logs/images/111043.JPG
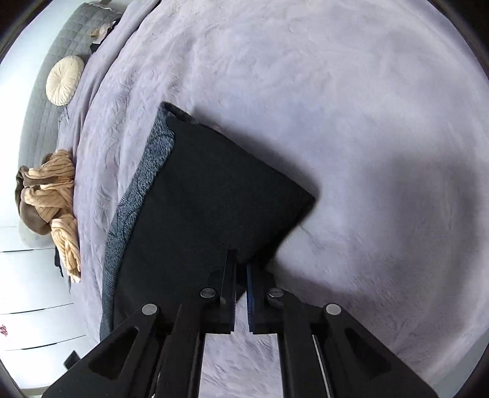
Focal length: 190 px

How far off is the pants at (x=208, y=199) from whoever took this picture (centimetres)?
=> 12.8 centimetres.
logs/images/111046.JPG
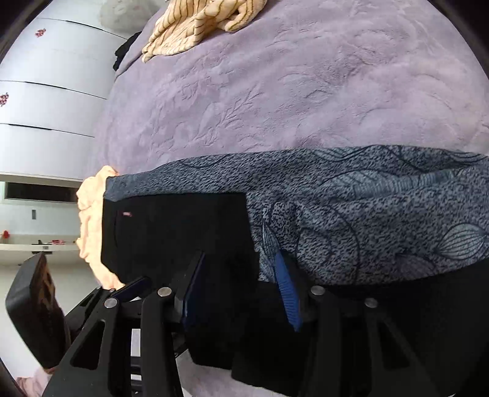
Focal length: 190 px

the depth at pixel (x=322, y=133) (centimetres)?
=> 12.3 centimetres.
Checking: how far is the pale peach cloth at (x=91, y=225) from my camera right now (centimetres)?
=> 43.5 centimetres.
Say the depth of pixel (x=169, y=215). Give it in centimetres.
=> 18.7 centimetres.
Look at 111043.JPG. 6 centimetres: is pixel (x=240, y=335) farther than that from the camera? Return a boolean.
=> True
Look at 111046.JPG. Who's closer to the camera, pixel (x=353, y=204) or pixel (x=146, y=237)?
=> Pixel (x=353, y=204).
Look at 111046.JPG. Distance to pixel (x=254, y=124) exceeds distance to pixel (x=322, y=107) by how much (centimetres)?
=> 3.5 centimetres.
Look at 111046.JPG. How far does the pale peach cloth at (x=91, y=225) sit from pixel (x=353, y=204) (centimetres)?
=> 61.9 centimetres.
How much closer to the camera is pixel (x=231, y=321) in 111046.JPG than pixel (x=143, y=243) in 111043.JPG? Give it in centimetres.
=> 3.4 centimetres.
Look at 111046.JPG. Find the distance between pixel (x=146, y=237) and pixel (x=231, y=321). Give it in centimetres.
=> 14.5 centimetres.
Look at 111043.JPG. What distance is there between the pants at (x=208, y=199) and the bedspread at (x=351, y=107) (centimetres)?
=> 11.0 centimetres.
